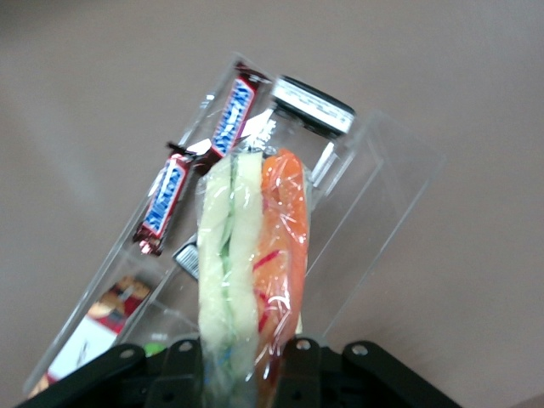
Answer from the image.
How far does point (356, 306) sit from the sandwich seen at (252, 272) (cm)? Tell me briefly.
Point (356, 306) lies at a distance from the sandwich seen at (252, 272) of about 36.9 centimeters.
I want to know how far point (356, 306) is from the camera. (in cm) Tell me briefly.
Point (356, 306) sits 45.7 centimeters from the camera.
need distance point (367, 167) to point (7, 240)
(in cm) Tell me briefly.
As the crow flies, point (367, 167) to point (7, 240) is 49.5 centimeters.
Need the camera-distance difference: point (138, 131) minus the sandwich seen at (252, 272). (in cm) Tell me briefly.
Point (138, 131) is more remote from the camera than the sandwich seen at (252, 272) by 29.9 centimeters.
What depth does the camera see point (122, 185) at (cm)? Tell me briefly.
The estimated depth of point (122, 185) from the camera is 43.4 centimeters.
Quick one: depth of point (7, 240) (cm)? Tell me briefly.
Looking through the camera, point (7, 240) is about 43.8 centimeters away.
